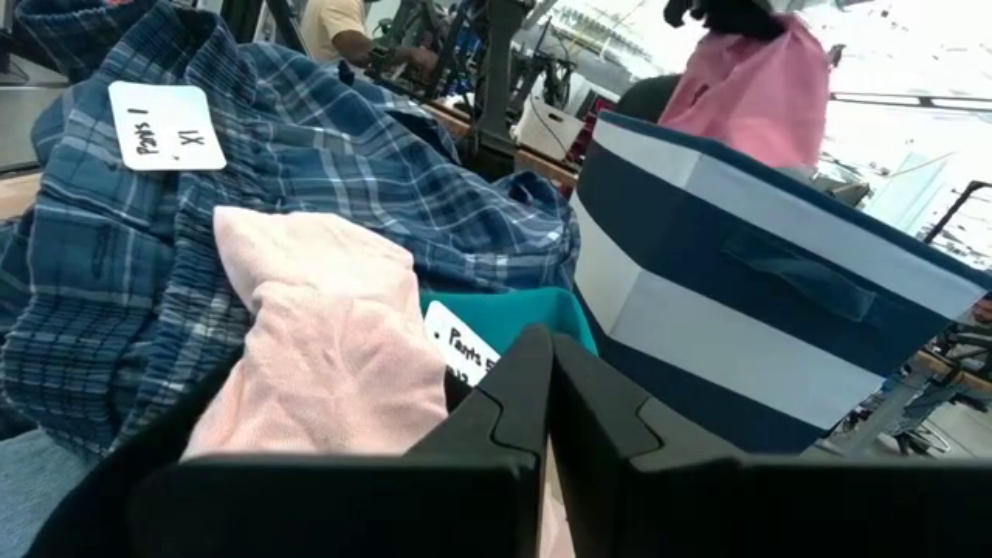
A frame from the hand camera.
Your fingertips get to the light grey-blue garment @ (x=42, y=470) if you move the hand 21.0 cm to the left, 10.0 cm down and 8.1 cm forward.
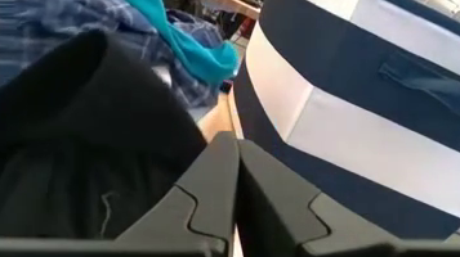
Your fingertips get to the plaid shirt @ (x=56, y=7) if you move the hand 10.3 cm to the left, 1.2 cm up and 19.3 cm forward.
